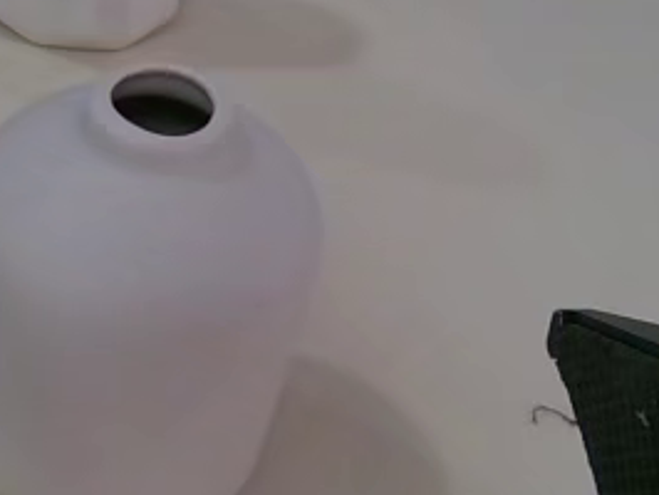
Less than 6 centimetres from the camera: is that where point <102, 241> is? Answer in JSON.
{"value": false}

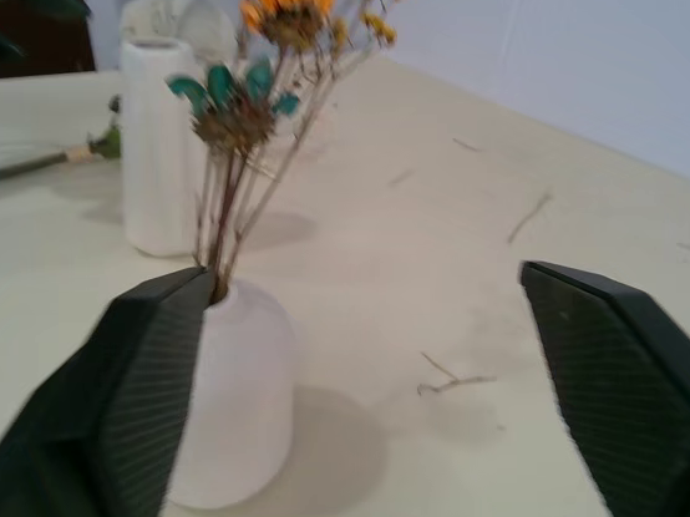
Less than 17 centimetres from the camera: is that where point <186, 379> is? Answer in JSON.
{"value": true}

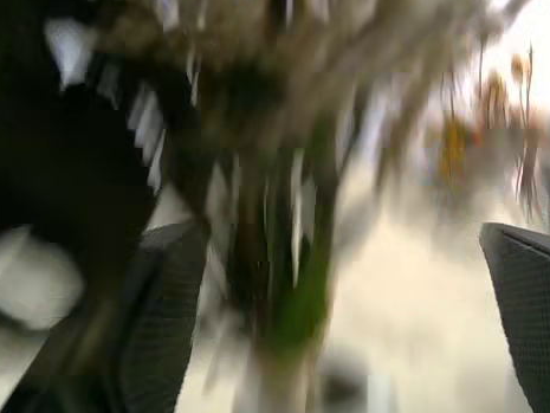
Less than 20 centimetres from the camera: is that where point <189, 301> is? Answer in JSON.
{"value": true}

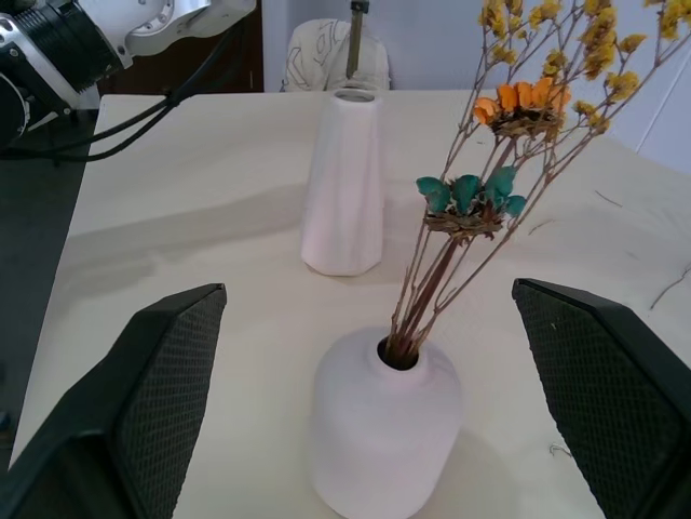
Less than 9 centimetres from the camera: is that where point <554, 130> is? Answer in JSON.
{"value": false}

